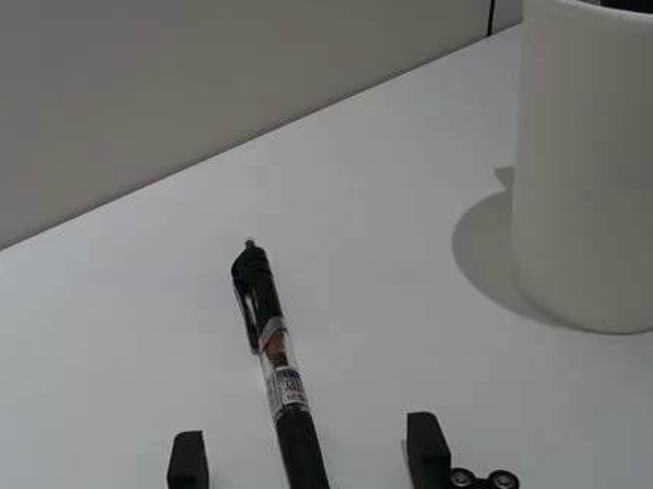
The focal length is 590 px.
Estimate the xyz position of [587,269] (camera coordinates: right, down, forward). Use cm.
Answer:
(8.8, 0.8, 20.6)

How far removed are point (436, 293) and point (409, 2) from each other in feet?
0.712

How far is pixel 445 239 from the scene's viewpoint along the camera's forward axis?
269 millimetres

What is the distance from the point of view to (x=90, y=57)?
0.854 feet

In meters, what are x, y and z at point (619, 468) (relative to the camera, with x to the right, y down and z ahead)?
(0.087, 0.067, 0.182)

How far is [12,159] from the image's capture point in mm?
258

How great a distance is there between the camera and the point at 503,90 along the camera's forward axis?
1.226 feet

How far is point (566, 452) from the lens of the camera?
185 millimetres

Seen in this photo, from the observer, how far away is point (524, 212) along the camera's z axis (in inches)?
8.60

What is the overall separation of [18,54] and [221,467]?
0.187 metres

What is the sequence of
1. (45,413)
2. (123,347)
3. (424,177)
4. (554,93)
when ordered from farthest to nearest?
(424,177) → (123,347) → (45,413) → (554,93)

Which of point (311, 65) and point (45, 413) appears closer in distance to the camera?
point (45, 413)

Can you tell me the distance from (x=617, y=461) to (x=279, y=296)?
0.130 meters

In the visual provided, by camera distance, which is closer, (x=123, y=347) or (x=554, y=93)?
(x=554, y=93)

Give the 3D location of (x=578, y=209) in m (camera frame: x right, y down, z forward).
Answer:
(0.079, -0.011, 0.193)

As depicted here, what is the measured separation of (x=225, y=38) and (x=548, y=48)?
0.181 meters

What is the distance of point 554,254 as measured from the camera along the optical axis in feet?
0.698

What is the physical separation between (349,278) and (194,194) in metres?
0.098

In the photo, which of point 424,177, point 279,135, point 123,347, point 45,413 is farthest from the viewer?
point 279,135

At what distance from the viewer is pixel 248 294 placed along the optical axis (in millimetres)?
230

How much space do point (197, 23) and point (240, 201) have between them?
0.296ft

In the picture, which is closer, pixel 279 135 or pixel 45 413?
pixel 45 413

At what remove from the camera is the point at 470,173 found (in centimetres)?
30.8
